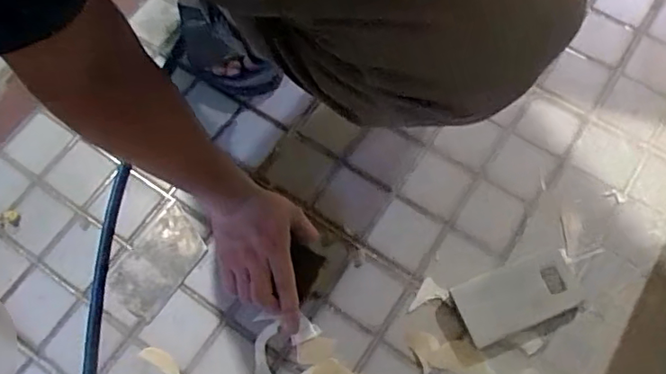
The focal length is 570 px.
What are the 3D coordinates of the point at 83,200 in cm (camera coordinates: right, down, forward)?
(-30.0, 1.7, 68.1)

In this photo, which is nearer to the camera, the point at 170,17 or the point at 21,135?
the point at 21,135

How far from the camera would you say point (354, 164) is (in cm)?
67.3

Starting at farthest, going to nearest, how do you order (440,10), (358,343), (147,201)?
(147,201) → (358,343) → (440,10)

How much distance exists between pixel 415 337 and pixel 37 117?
54.5 cm

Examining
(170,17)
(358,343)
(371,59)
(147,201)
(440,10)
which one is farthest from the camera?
(170,17)

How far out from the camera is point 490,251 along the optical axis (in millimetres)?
639

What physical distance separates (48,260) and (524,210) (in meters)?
0.549

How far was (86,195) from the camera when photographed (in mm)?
684

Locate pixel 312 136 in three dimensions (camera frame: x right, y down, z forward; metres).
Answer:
(-0.025, -0.062, 0.692)

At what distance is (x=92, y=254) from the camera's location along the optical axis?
0.652m

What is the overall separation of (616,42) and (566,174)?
20.4cm

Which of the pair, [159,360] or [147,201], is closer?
[159,360]

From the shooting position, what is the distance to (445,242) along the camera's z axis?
64.7 centimetres

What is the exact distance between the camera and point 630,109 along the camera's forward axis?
69.3cm

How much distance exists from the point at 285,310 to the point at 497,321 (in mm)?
222

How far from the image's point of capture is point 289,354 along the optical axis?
60.2 centimetres

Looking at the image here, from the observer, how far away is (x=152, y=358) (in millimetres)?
611

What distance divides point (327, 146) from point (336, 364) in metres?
0.251

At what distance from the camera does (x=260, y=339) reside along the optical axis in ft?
1.992

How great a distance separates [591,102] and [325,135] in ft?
1.093

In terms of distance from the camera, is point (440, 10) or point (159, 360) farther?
point (159, 360)

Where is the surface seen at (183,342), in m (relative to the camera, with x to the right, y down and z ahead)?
(-0.162, 0.168, 0.614)
